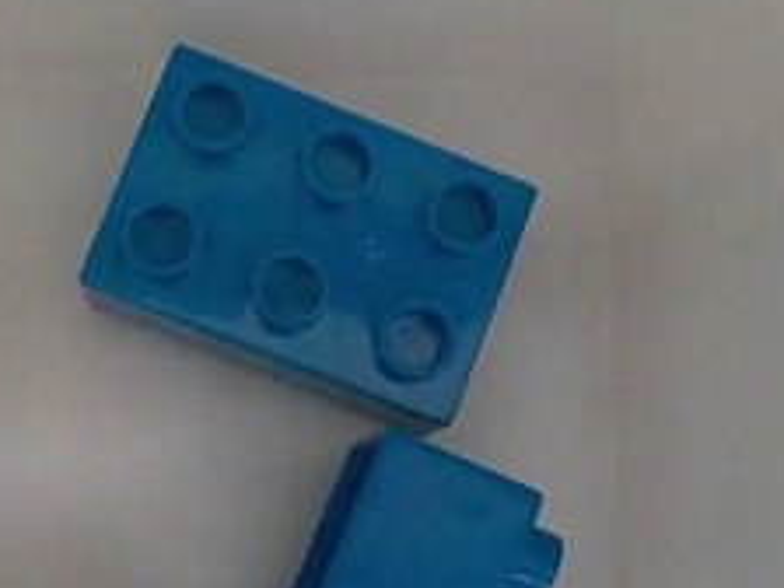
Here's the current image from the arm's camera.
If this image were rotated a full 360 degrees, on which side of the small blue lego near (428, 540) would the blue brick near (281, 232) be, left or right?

left

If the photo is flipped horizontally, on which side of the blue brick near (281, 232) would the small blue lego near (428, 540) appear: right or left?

left

